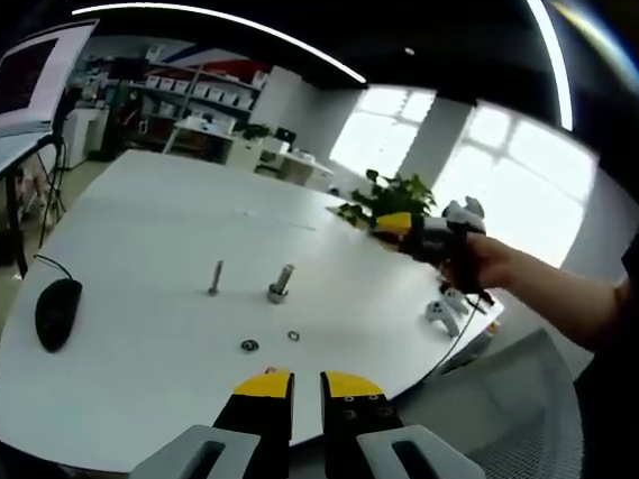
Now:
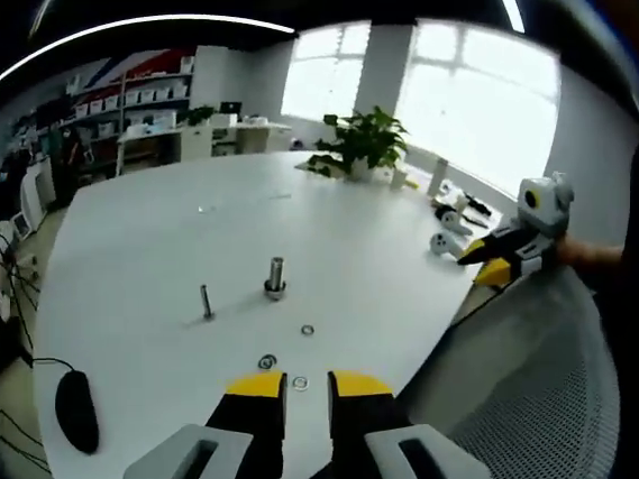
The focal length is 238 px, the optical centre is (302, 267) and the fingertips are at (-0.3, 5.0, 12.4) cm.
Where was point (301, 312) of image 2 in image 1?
[293, 320]
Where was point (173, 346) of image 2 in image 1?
[171, 302]
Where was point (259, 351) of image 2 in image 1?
[245, 336]
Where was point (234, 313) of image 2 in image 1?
[234, 299]
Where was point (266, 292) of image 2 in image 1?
[269, 293]
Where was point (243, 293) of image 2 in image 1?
[248, 287]
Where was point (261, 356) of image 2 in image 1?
[245, 339]
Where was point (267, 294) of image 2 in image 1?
[269, 295]
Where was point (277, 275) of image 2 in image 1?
[284, 280]
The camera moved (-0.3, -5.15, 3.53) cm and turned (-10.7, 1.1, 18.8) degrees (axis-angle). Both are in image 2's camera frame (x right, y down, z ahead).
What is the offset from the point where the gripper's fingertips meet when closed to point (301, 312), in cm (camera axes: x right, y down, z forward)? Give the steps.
Same point in image 1: (293, 320)
Lens distortion: small
Without the rotation = (293, 320) rotated by (10.7, -1.1, -18.8) degrees = (299, 276)
Parallax in y = 276 - 312 = -36 px
Pixels from centre = 276 - 267 = 9 px
Depth = (focal length * move down - pixels from centre * move ahead) / parallax = (238 * (-5.15) - 9 * 3.53) / (-36) = (-1225.7 - 31.77) / (-36) = -1257.47 / (-36) = 34.9 cm
Right of the camera = (x - centre x) * depth / focal length = (301 - 302) * 34.9 / 238 = -0.1 cm
Down from the camera = (y - centre y) * depth / focal length = (312 - 267) * 34.9 / 238 = 6.6 cm
Offset = (right, down, depth) - fingertips = (-0.1, 6.6, 34.9) - (-0.3, 5.0, 12.4) = (0.2, 1.6, 22.5) cm
Between the fingers? no
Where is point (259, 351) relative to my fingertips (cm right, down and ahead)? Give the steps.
Same point in image 1: (245, 336)
Lens distortion: small
Without the rotation = (245, 336) rotated by (10.7, -1.1, -18.8) degrees = (260, 305)
Parallax in y = 305 - 351 = -46 px
Pixels from centre = 305 - 267 = 38 px
Depth = (focal length * move down - pixels from centre * move ahead) / parallax = (238 * (-5.15) - 38 * 3.53) / (-46) = (-1225.7 - 134.14) / (-46) = -1359.84 / (-46) = 29.6 cm
Right of the camera ≈ -5.6 cm
Down from the camera ≈ 11.1 cm
Offset = (right, down, depth) - fingertips = (-5.6, 11.1, 29.6) - (-0.3, 5.0, 12.4) = (-5.3, 6.1, 17.2) cm
Between the fingers? no
